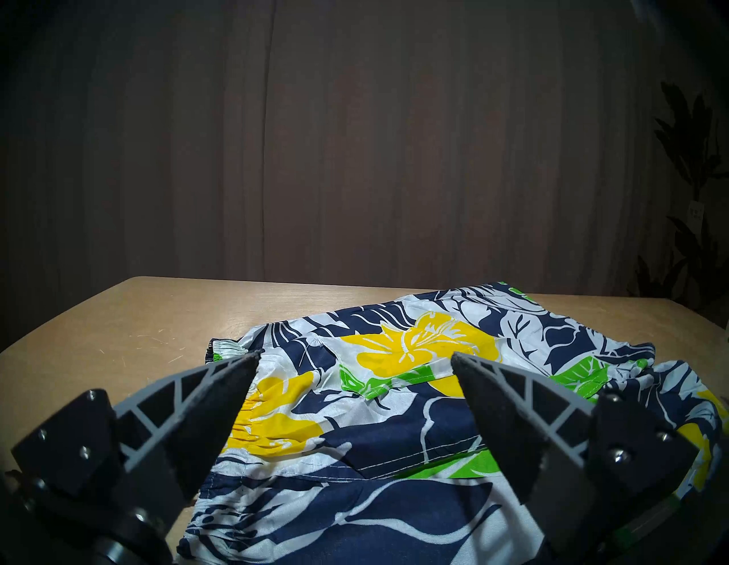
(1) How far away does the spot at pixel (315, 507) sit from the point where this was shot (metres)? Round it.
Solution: Its depth is about 0.10 metres.
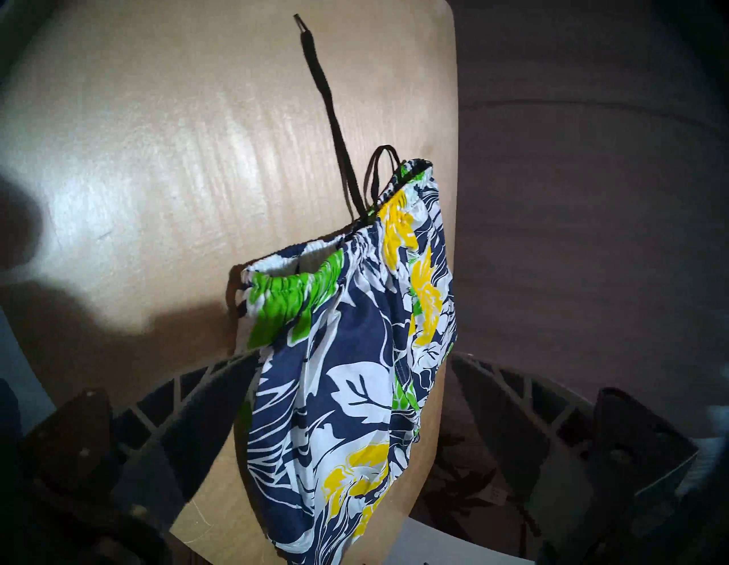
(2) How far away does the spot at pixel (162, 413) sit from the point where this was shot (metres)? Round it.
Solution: Its depth is about 0.07 metres.
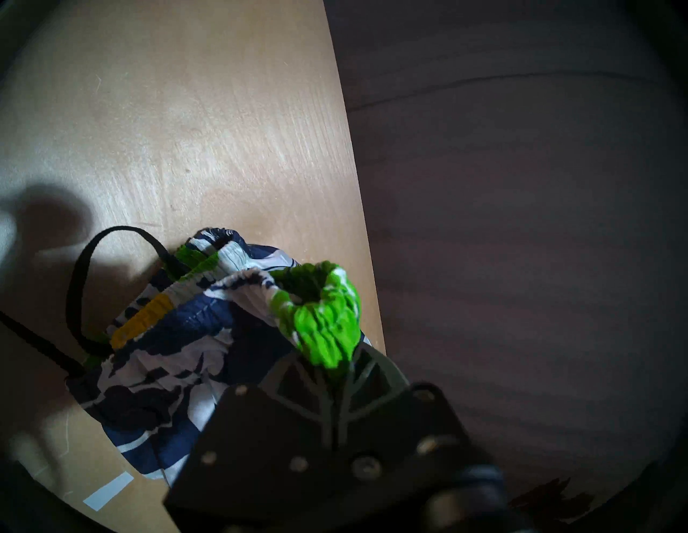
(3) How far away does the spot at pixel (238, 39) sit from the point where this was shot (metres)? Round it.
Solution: Its depth is about 0.17 metres.
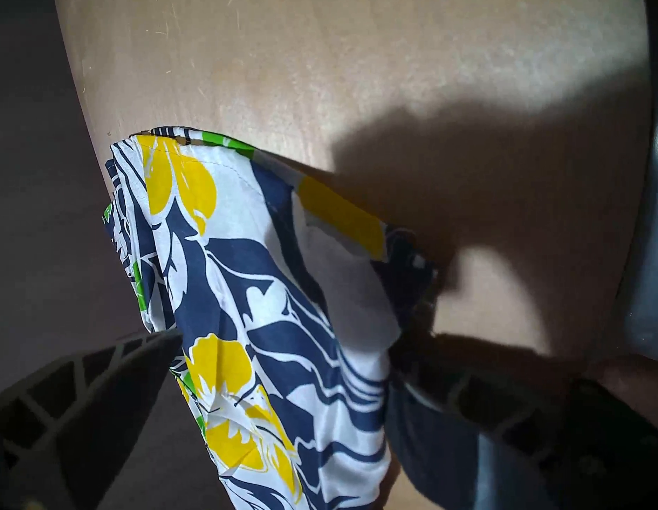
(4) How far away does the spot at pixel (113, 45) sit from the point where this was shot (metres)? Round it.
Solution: Its depth is about 0.21 metres.
